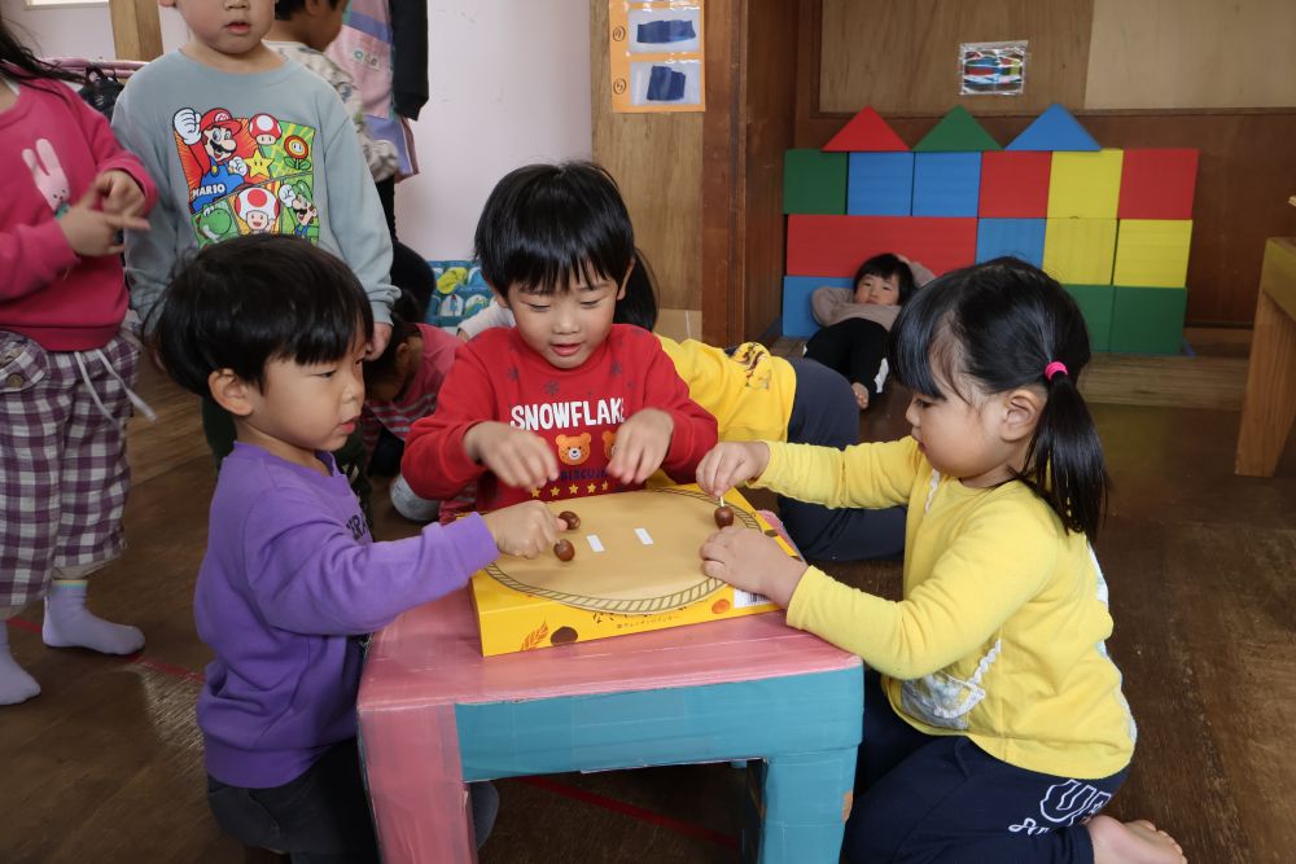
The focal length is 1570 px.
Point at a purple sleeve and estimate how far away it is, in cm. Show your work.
Location: (353, 569)
Endpoints: (249, 571), (498, 553)
Size in pixels = √((498 − 249)² + (571 − 553)²) = 250 px
True size ≈ 22.0 cm
Depth = focal length × true size / size in pixels = 1570 × 22.0 / 250 = 138.2 cm
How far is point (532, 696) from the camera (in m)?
1.297
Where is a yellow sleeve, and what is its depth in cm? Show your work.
Location: (936, 599)
Endpoints: (791, 625), (1063, 547)
Size in pixels = √((1063 − 791)² + (625 − 547)²) = 283 px
True size ≈ 25.2 cm
Depth = focal length × true size / size in pixels = 1570 × 25.2 / 283 = 139.8 cm
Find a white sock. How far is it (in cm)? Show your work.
Location: (83, 623)
Endpoints: (46, 601), (136, 650)
Size in pixels = √((136 − 46)² + (650 − 601)²) = 102 px
True size ≈ 13.8 cm
Depth = focal length × true size / size in pixels = 1570 × 13.8 / 102 = 212.4 cm
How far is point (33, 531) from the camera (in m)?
1.958
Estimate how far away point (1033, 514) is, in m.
1.434
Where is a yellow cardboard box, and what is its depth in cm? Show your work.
Location: (614, 573)
Endpoints: (477, 614), (773, 529)
Size in pixels = √((773 − 477)² + (614 − 529)²) = 308 px
True size ≈ 27.4 cm
Depth = focal length × true size / size in pixels = 1570 × 27.4 / 308 = 139.7 cm
